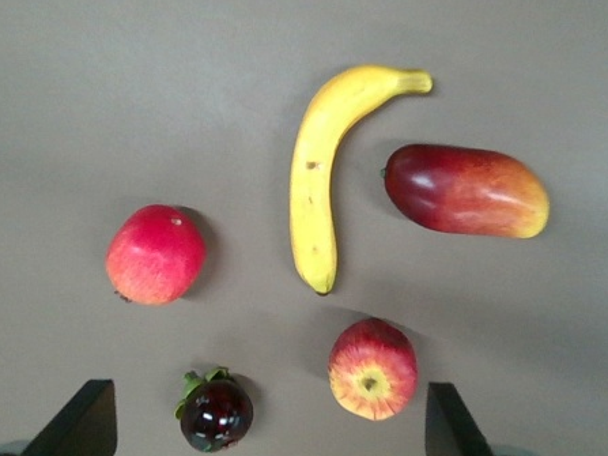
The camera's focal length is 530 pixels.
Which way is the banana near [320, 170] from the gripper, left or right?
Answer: right
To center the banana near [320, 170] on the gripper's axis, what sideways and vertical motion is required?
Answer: 0.9 inches to the right, 2.8 inches up
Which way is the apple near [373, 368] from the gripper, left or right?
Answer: right
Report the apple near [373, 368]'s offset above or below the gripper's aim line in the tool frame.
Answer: 2.9 inches down
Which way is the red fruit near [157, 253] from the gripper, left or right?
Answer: left
